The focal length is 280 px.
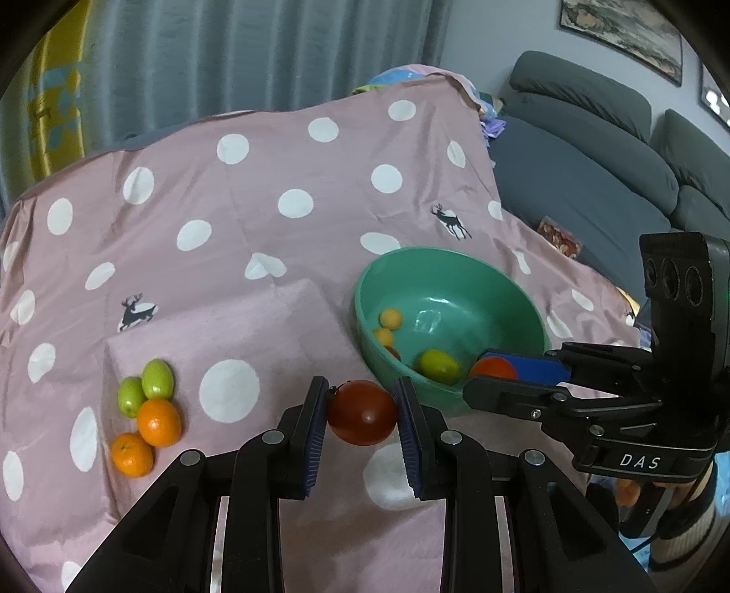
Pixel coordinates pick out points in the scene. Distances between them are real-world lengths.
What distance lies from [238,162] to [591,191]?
0.870m

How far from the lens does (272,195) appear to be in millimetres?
487

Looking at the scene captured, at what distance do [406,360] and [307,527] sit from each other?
20.0 cm

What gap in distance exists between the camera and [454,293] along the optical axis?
0.359 m

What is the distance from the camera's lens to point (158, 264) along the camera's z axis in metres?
0.368

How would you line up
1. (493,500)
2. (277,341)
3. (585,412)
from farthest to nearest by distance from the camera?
1. (277,341)
2. (585,412)
3. (493,500)

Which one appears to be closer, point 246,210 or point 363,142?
point 246,210

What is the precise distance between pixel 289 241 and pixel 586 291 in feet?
2.154

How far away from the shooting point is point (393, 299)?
343 millimetres

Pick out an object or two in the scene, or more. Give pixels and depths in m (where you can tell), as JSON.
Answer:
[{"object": "grey sofa", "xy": [593, 174]}, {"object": "pink polka-dot cloth", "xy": [297, 256], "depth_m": 0.413}, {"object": "green bowl", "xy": [516, 292], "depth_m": 0.302}, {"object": "dark red tomato", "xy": [362, 413], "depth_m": 0.101}]

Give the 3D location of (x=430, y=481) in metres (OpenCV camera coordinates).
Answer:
(0.018, 0.046, 0.065)

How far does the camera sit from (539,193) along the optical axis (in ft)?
1.911

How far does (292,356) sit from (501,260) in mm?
452

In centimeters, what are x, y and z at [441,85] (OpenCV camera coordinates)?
(19.7, -56.3, 51.1)

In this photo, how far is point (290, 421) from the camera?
0.090m

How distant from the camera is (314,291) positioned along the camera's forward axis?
0.325 m

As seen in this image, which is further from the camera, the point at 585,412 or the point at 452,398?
the point at 452,398

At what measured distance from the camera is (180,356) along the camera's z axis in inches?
10.28
